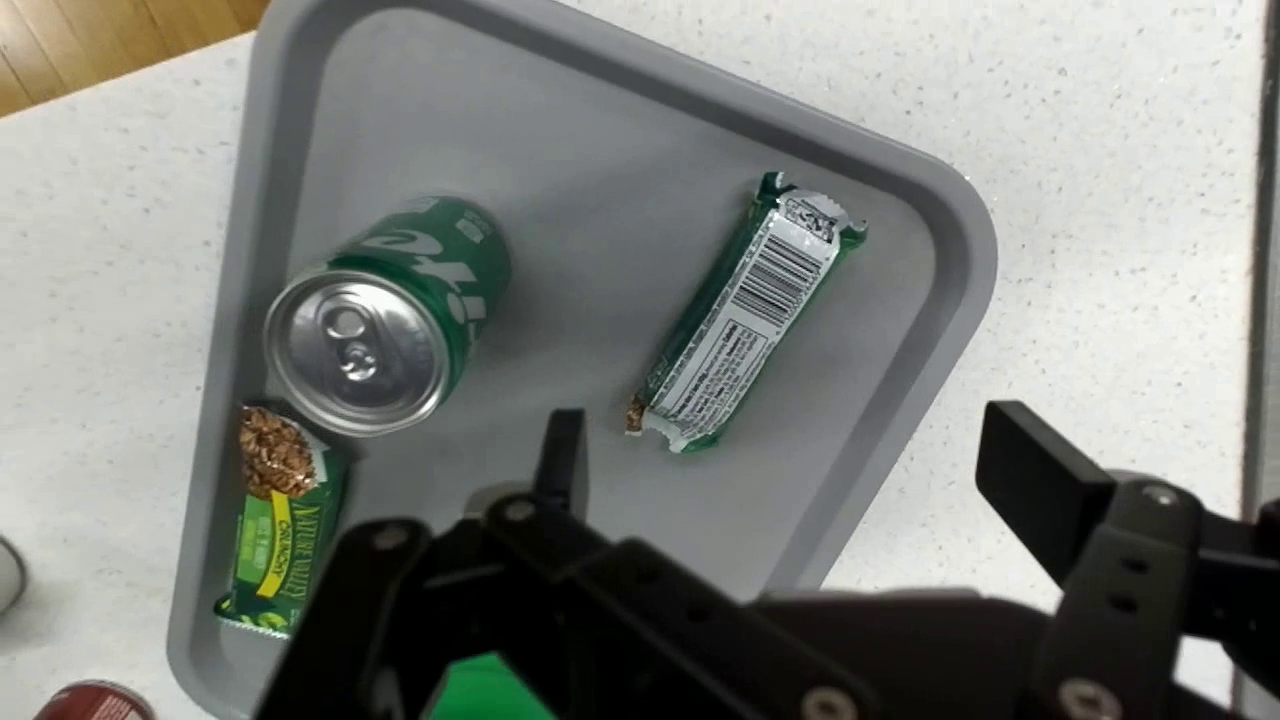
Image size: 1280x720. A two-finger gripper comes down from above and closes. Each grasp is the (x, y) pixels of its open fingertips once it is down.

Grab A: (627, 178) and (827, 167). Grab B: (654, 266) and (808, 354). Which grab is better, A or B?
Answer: B

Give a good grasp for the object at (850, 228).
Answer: [[665, 295], [782, 353]]

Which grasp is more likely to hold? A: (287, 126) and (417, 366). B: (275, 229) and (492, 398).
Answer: B

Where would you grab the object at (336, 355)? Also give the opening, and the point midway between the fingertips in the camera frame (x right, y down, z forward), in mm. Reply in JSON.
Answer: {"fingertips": [[287, 242], [484, 387]], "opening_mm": 78, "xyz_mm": [-85, -11, 242]}

